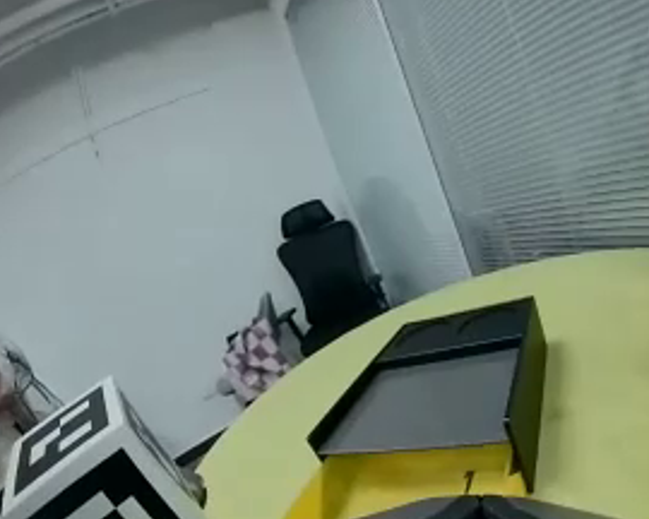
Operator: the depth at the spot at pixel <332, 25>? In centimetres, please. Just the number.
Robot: 171.4
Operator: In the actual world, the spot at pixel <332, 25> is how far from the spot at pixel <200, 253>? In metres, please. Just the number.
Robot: 1.496
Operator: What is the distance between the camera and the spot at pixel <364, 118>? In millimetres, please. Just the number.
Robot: 1747
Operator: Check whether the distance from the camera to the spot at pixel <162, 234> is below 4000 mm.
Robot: Yes.
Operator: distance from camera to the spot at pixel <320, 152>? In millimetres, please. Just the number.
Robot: 2481
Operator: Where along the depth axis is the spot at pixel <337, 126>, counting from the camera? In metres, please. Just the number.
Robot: 2.091
